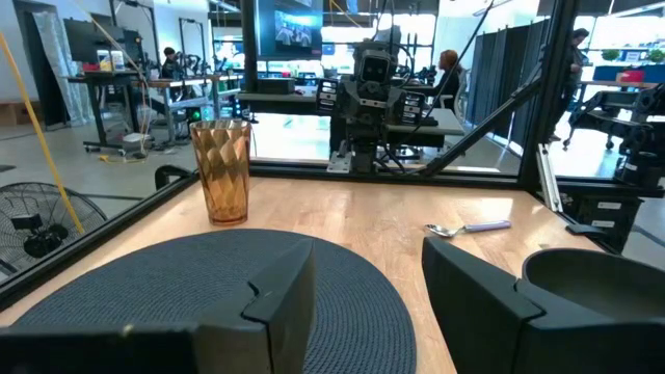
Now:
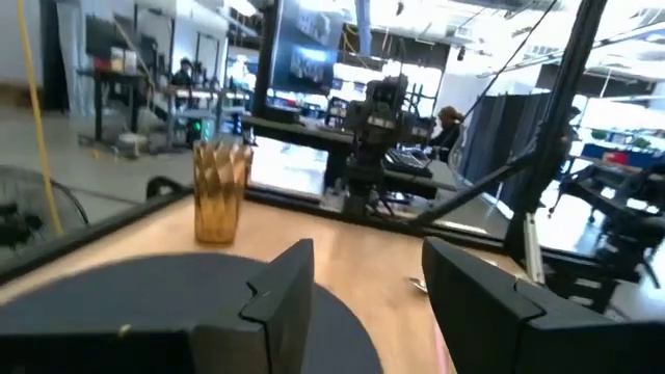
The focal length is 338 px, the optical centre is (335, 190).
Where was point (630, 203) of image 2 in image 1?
[649, 119]
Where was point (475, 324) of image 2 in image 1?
on the gripper
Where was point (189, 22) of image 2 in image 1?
[168, 8]
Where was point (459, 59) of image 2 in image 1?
[452, 0]
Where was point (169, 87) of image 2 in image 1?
[161, 80]
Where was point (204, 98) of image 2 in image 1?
[197, 85]
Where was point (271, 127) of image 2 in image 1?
[267, 100]
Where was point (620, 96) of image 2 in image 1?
[631, 9]
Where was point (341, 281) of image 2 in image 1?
[358, 238]
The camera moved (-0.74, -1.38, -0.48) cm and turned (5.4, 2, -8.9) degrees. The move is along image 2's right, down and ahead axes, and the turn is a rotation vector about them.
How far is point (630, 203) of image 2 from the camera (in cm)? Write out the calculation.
In image 1: (649, 119)
Lens distortion: small
Corrected for the turn = (649, 119) rotated by (-5.4, -2, 8.9) degrees = (630, 200)
Parallax in y = 200 - 203 = -3 px, too small to triangulate
Depth by eye ≈ 75.4 cm
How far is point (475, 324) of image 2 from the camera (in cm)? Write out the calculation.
In image 1: it moves with the camera, so can't triangulate
Depth by eye ≈ 7.4 cm
